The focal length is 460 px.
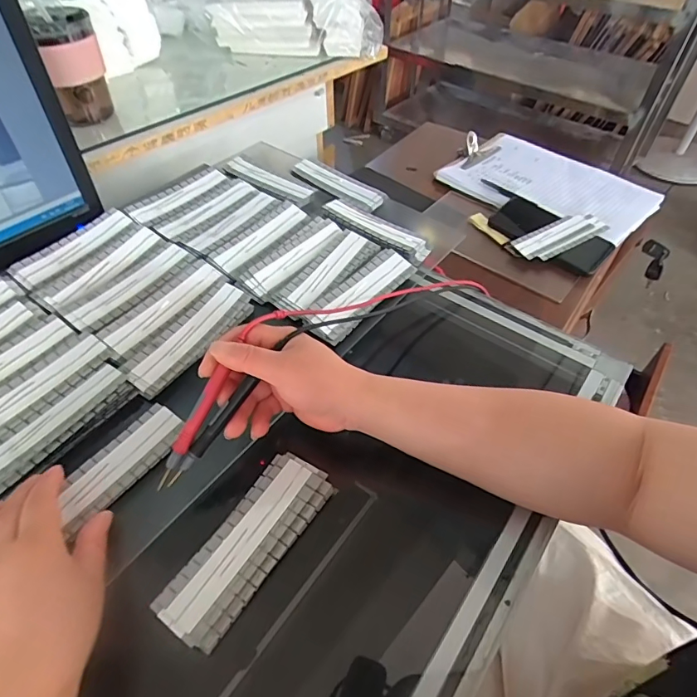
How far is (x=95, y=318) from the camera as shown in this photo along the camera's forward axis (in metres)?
0.437

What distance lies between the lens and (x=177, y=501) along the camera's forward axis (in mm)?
361

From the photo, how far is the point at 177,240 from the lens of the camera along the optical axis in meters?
0.517

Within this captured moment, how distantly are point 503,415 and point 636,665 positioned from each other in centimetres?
27.6

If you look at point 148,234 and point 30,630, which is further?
point 148,234

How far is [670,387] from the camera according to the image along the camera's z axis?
142.8cm

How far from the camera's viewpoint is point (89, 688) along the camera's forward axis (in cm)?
74.9

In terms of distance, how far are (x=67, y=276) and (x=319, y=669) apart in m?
1.212

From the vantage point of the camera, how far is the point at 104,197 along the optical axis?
2.159 ft

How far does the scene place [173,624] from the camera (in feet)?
0.938

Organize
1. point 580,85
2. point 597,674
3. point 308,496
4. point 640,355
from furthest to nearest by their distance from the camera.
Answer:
point 580,85 > point 640,355 > point 597,674 > point 308,496

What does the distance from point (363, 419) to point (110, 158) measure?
47.1cm

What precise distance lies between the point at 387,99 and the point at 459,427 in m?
2.504

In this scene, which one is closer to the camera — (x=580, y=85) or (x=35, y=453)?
(x=35, y=453)

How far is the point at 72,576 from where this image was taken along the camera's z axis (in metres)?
0.262

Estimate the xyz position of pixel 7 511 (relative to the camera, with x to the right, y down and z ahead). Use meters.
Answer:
(-0.210, 0.100, 0.285)

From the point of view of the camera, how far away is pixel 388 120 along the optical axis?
2.358 meters

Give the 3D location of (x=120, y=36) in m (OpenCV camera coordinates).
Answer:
(-0.343, -0.470, 0.697)

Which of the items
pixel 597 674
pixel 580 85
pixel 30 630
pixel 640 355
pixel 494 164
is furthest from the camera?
pixel 580 85

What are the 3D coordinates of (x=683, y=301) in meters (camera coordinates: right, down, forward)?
(1.185, -0.166, 1.639)

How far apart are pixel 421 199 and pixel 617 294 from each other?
1.094 meters

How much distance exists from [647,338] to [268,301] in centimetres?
151.6

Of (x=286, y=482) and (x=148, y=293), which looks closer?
(x=286, y=482)
